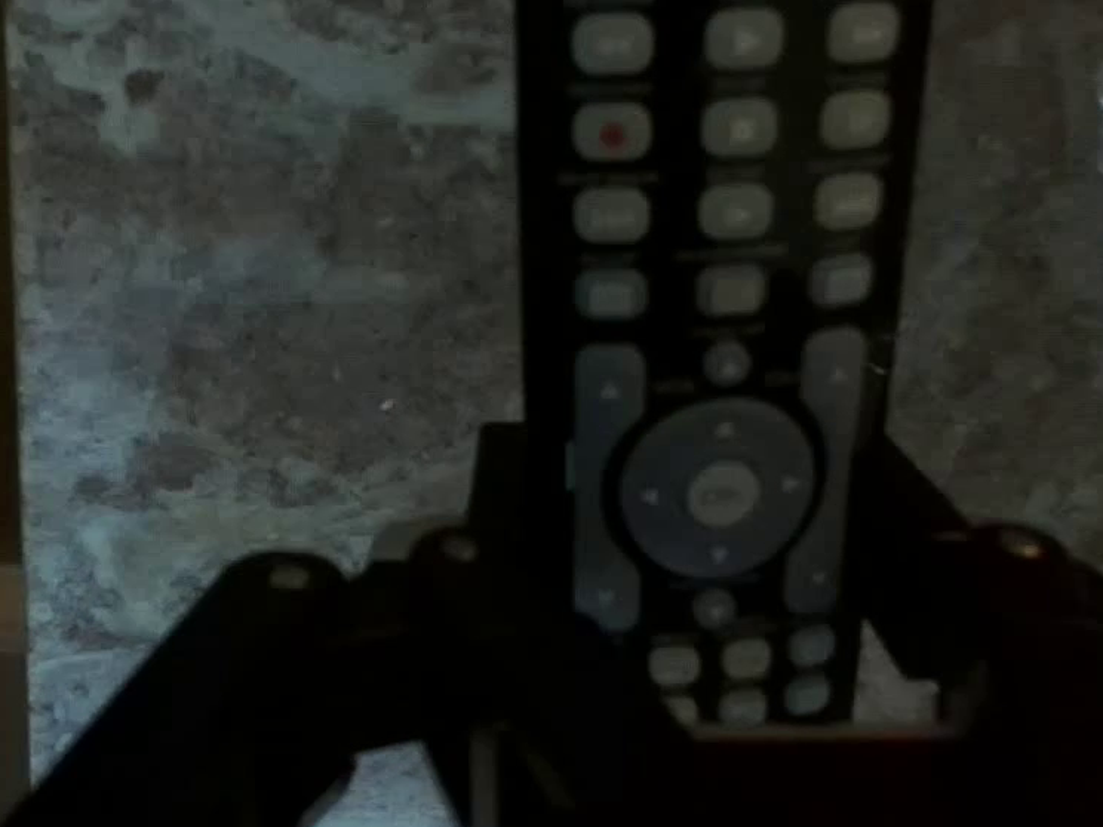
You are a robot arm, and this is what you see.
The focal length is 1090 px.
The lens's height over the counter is 7.1 inches.
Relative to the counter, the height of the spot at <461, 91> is 0.0 inches.
